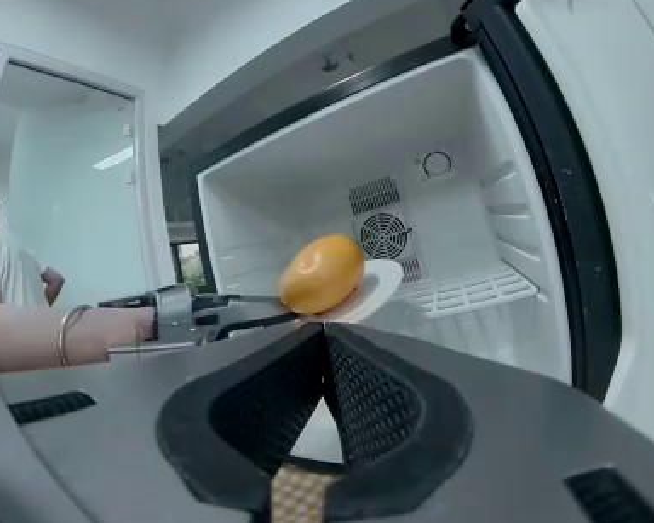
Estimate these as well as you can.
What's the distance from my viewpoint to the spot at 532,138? 14.5cm
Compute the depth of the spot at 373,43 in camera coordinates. 197.0cm
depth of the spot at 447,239 40.0cm
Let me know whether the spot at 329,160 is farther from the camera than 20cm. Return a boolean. True
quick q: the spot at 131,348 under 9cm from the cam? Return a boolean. False
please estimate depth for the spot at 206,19 121.3cm
